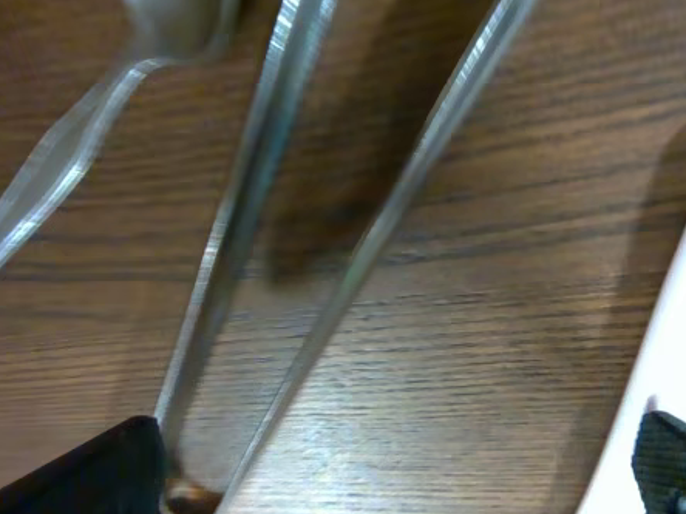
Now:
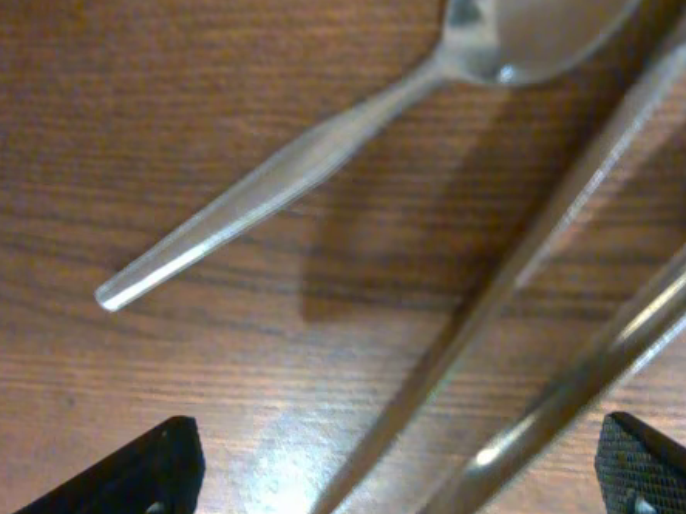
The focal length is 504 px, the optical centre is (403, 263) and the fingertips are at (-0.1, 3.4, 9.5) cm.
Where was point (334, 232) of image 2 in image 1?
[104, 220]
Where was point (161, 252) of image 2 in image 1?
out of view
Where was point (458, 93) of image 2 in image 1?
[162, 75]
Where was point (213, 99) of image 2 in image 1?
out of view
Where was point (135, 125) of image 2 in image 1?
out of view
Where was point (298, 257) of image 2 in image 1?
[85, 246]
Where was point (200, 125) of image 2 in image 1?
out of view
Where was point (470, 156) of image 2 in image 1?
[190, 133]
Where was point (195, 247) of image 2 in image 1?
out of view
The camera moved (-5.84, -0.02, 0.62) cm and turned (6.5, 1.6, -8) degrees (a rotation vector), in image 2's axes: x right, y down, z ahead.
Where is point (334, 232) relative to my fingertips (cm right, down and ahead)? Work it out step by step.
Match in image 1: (104, 220)
Lens distortion: small
Corrected for the turn = (104, 220) rotated by (-6.5, -1.6, 8) degrees = (92, 234)
Parallax in x = 92 - 334 = -242 px
Pixels from centre = 92 - 403 = -311 px
Depth = (focal length * move right - pixels from centre * move ahead) / parallax = (504 * (-5.84) - (-311) * 0.62) / (-242) = (-2943.36 - (-192.82)) / (-242) = -2750.54 / (-242) = 11.4 cm
Right of the camera = (x - centre x) * depth / focal length = (334 - 403) * 11.4 / 504 = -1.6 cm
Down from the camera = (y - centre y) * depth / focal length = (232 - 263) * 11.4 / 504 = -0.7 cm
Offset = (right, down, depth) - fingertips = (-1.6, -0.7, 11.4) - (-0.1, 3.4, 9.5) = (-1.5, -4.1, 1.9) cm
Would the fingertips close on that exact spot? no
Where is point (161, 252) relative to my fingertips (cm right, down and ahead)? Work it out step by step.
Match in image 1: out of view, so can't triangulate
Depth by eye ≈ 12.3 cm
Right of the camera = (x - centre x) * depth / focal length = (161 - 403) * 12.3 / 504 = -5.9 cm
Down from the camera = (y - centre y) * depth / focal length = (252 - 263) * 12.3 / 504 = -0.3 cm
Offset = (right, down, depth) - fingertips = (-5.9, -0.3, 12.3) - (-0.1, 3.4, 9.5) = (-5.8, -3.7, 2.8) cm
Would the fingertips close on that exact spot? no
